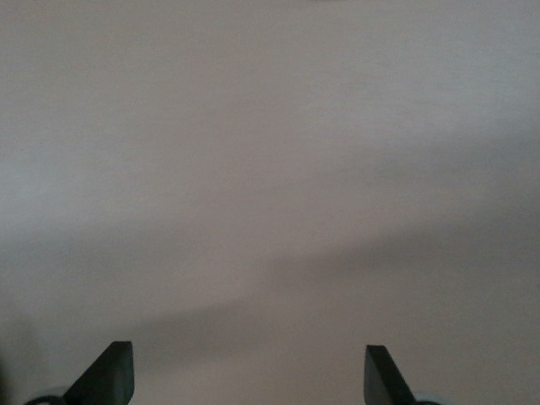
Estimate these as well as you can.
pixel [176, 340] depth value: 30 cm.
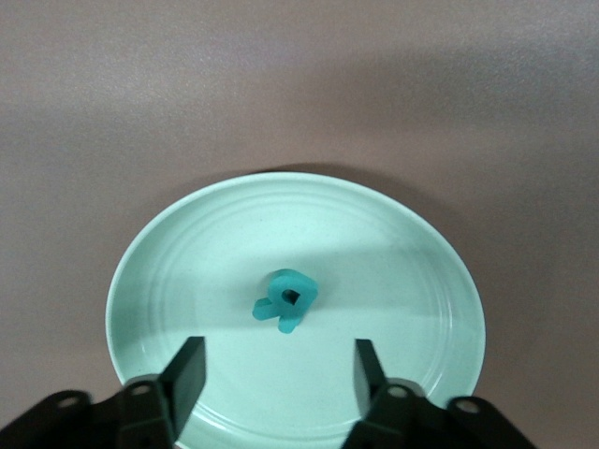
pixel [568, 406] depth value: 23 cm.
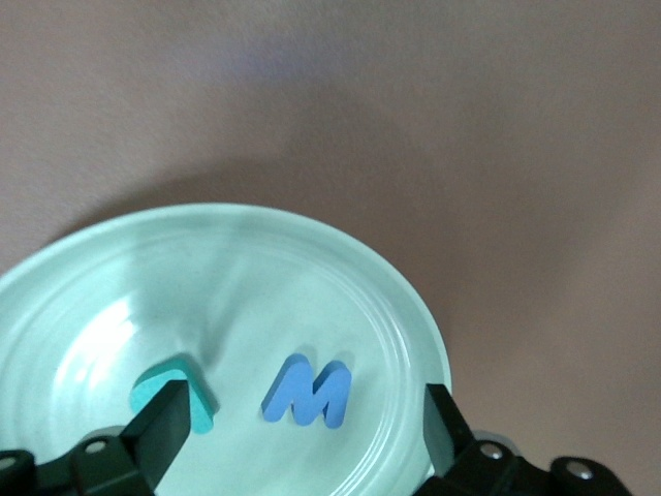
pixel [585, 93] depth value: 18 cm.
